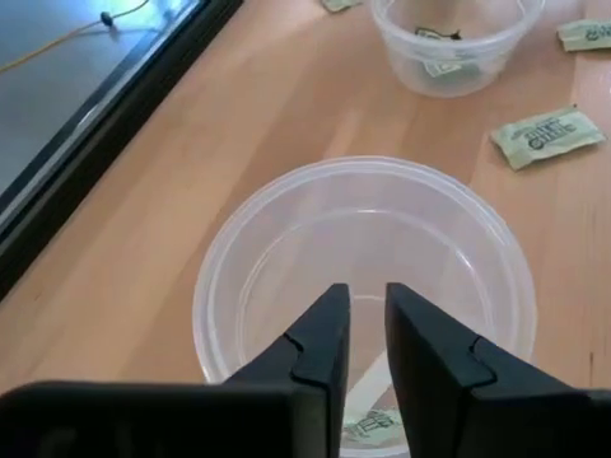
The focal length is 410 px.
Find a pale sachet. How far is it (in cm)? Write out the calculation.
Pixel: (540, 138)
Edges: (502, 150), (591, 121)
Size in pixels = sqrt((591 - 502)**2 + (150 - 121)**2) = 94 px
Actual size ~ 6.2 cm
Distance from the camera = focal length * actual size / size in pixels = 410 * 6.2 / 94 = 27.0 cm
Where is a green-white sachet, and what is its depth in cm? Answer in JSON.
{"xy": [586, 33], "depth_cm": 30.3}
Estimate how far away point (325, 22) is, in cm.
35.5
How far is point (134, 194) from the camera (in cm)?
27.8
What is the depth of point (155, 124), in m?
0.313
